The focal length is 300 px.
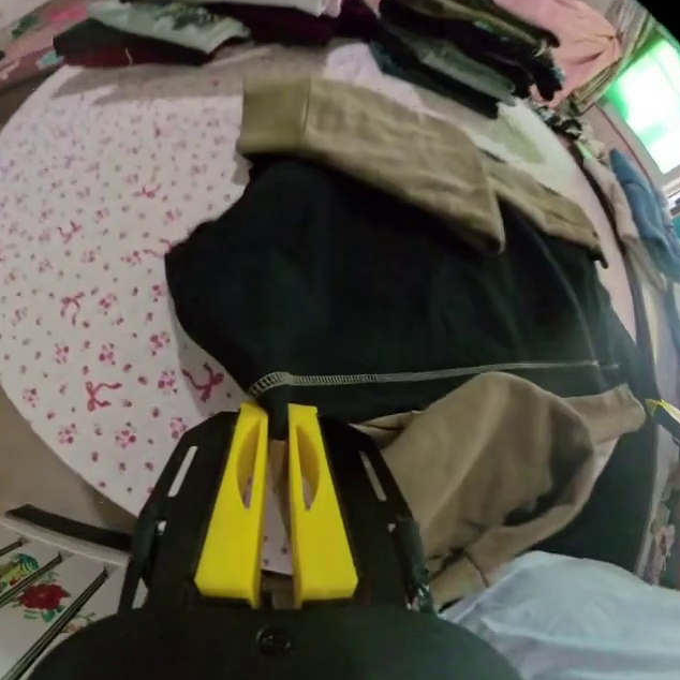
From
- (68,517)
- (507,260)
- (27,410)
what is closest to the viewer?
(27,410)

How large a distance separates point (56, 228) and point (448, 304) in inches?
16.48

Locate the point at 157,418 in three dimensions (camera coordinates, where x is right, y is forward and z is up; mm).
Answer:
(-145, 203, -58)

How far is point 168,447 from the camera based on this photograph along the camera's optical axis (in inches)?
7.84

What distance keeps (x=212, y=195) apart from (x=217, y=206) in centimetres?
1.6

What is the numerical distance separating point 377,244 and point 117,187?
0.930 feet

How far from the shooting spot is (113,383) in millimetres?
200

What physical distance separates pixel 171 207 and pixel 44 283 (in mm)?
149

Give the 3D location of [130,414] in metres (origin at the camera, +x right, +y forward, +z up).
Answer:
(-0.167, 0.197, -0.054)

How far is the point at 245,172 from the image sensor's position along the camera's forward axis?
0.303 metres

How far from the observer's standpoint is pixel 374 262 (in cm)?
29.0

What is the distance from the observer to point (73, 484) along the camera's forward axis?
2.281 feet

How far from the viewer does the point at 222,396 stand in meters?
0.225

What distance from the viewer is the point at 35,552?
33.8cm

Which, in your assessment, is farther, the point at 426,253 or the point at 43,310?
the point at 426,253

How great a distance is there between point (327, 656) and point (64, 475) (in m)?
1.227

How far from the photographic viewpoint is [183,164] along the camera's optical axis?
0.938 ft

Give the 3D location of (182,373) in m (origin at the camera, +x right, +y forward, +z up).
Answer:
(-0.127, 0.221, -0.024)

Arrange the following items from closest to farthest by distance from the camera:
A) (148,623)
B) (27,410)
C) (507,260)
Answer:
(148,623), (27,410), (507,260)

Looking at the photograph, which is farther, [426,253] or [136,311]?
[426,253]

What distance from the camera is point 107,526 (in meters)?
0.698

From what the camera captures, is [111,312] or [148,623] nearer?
[148,623]

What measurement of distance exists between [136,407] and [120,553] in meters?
0.719
